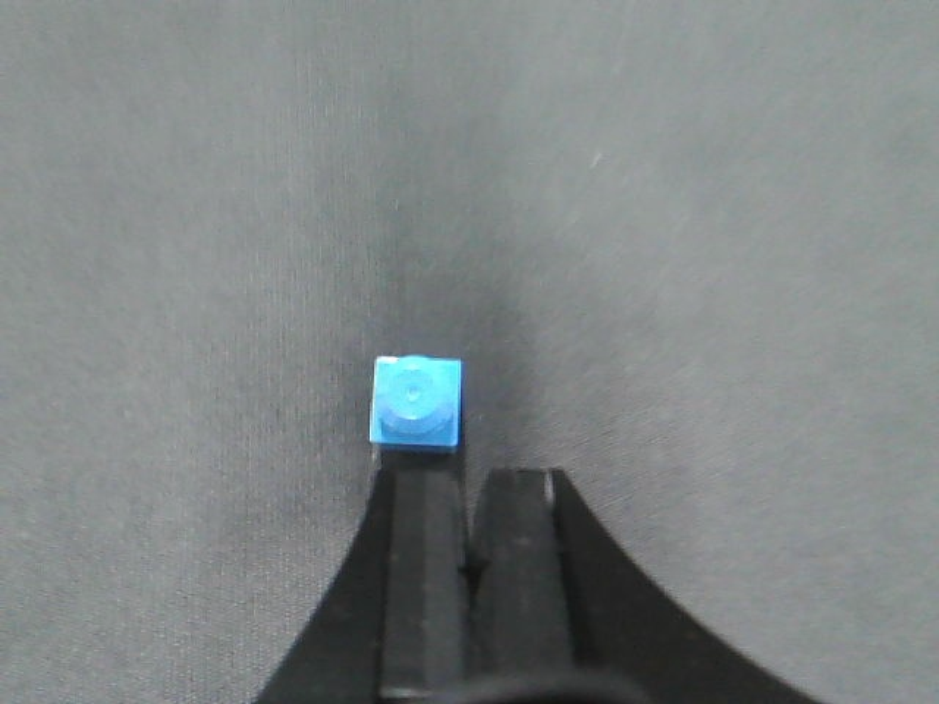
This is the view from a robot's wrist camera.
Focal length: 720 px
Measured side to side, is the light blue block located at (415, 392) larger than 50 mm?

No

